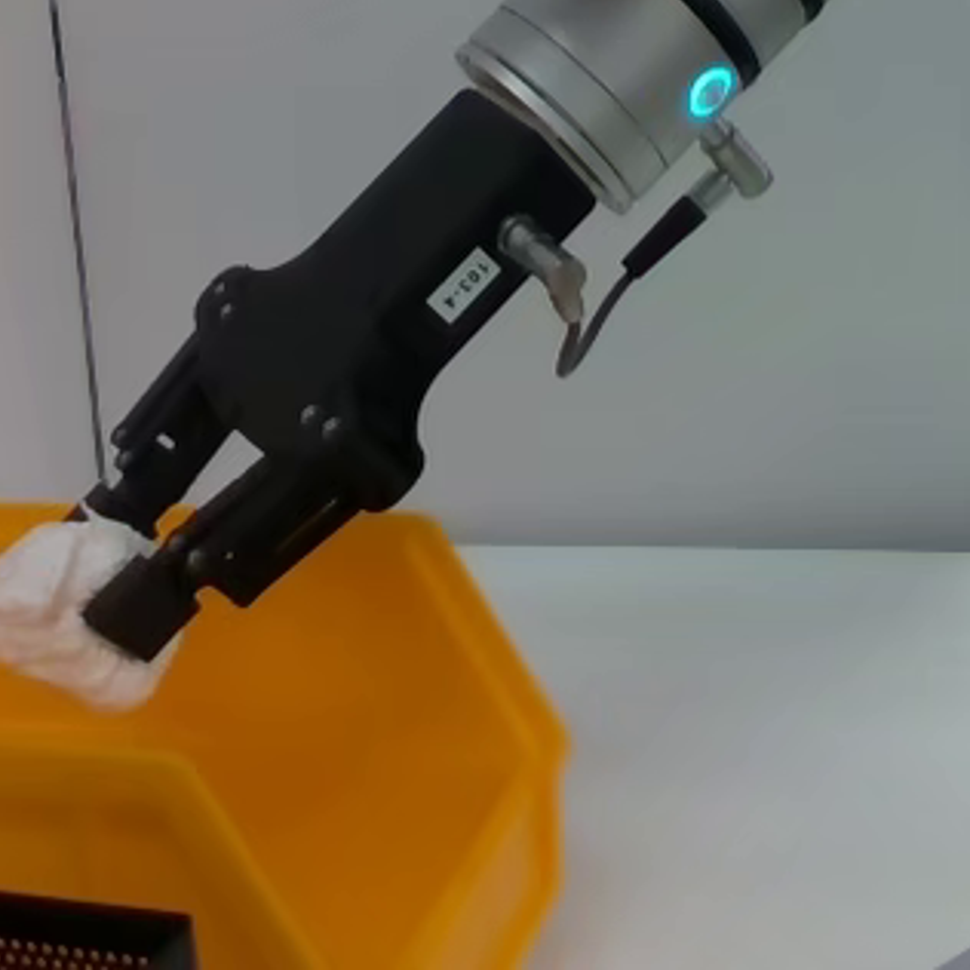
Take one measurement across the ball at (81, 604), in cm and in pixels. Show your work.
Actual size ≈ 4.0 cm
Edges: (49, 685), (115, 523)
Size in the image = √((115 − 49)² + (685 − 523)²) = 175 px
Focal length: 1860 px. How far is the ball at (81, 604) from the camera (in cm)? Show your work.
Depth = focal length × actual size / size in the image = 1860 × 4.0 / 175 = 42.5 cm
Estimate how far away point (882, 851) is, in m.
0.545
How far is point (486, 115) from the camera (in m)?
0.457
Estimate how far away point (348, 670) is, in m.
0.492
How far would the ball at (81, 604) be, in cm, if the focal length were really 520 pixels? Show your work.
Depth = focal length × actual size / size in the image = 520 × 4.0 / 175 = 11.9 cm
